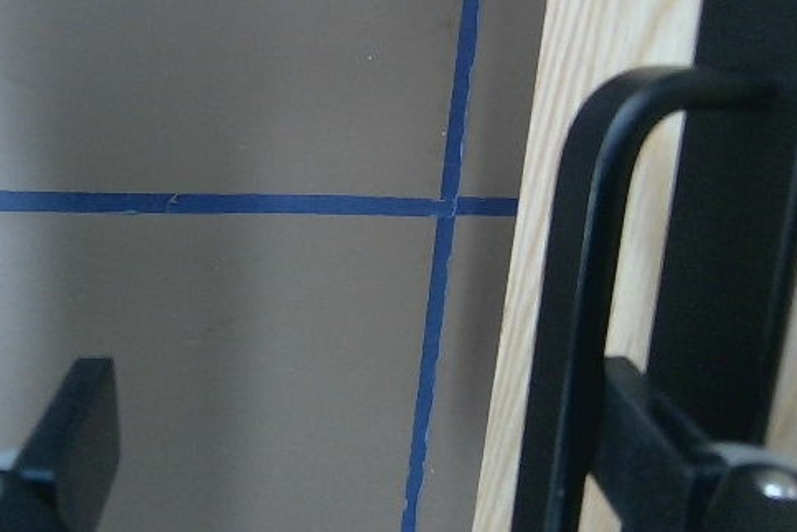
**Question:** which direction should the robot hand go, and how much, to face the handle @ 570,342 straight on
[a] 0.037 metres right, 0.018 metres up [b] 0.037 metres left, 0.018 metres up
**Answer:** a

